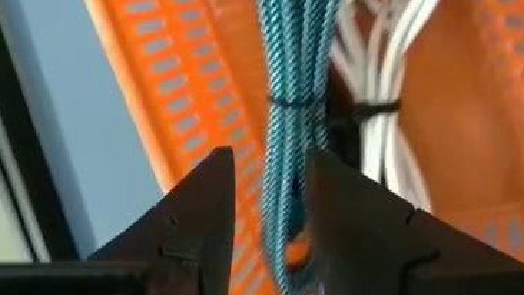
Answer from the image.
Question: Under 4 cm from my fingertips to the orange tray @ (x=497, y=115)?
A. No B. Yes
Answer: A. No

